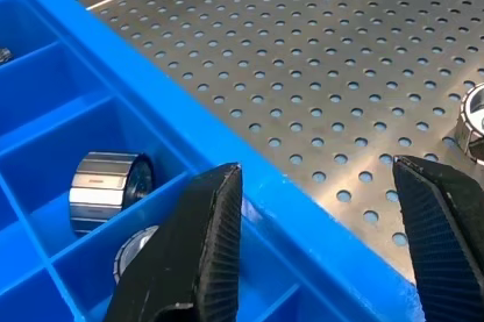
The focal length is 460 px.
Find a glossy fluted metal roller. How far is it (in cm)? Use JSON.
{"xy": [109, 179], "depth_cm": 16.0}
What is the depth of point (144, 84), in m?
0.166
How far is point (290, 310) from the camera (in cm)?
13.2
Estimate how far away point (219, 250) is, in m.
0.078
